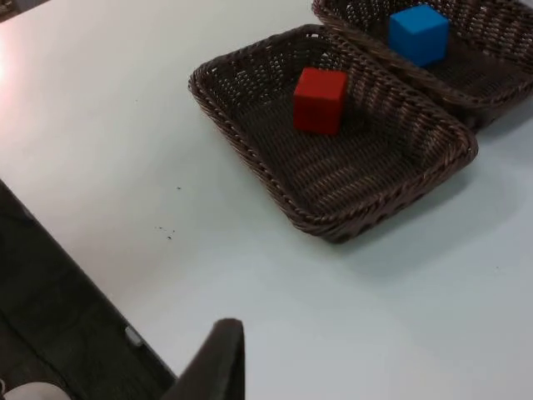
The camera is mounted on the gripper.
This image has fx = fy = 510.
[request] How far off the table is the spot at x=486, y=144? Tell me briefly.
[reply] Its height is 0 cm.
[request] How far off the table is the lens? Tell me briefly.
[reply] The camera is at 39 cm.
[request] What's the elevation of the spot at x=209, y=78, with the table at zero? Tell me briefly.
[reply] It's 5 cm up.
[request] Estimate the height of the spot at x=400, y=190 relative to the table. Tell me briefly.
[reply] Its height is 6 cm.
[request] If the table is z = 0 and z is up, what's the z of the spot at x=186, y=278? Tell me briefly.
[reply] Its height is 0 cm.
